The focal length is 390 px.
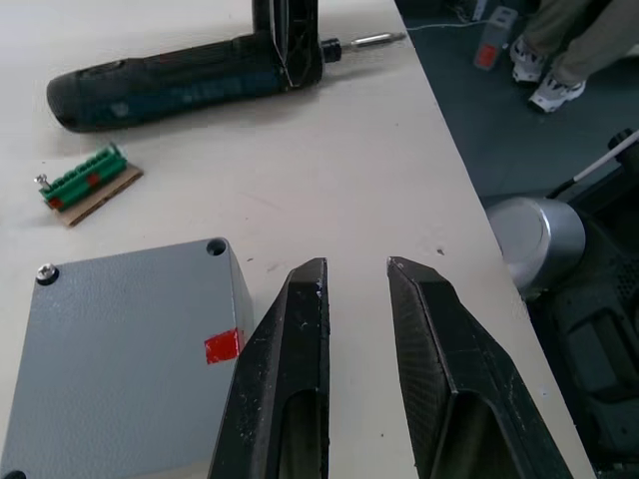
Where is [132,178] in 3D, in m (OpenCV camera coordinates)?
(-0.117, -0.038, 0.245)

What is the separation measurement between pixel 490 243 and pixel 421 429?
17.3cm

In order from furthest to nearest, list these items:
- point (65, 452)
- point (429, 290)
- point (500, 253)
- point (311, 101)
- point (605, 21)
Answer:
point (605, 21) → point (311, 101) → point (500, 253) → point (65, 452) → point (429, 290)

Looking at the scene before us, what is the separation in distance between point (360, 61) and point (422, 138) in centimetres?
9.3

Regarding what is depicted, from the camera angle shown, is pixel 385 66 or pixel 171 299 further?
pixel 385 66

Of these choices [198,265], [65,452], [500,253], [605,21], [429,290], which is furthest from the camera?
[605,21]

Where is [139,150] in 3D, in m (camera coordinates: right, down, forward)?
(-0.122, -0.059, 0.263)

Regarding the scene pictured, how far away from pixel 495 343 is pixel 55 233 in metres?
0.244

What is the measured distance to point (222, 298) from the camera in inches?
5.69

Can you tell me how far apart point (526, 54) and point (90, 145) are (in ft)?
4.722

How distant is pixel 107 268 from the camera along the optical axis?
0.487ft

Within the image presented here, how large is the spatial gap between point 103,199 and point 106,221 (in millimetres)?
15

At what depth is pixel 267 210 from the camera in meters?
0.237

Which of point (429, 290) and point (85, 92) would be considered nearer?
point (429, 290)

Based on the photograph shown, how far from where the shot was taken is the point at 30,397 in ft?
0.400

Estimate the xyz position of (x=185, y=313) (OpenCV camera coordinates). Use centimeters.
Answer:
(-4.9, 2.7, 14.2)

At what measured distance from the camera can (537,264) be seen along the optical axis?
0.343m

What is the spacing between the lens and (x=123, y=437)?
119 millimetres

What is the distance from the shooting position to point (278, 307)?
0.074m

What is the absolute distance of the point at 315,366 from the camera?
0.061m

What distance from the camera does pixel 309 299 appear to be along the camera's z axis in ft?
0.242

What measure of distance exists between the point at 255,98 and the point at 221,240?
15.8 cm

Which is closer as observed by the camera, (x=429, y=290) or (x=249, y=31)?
(x=429, y=290)
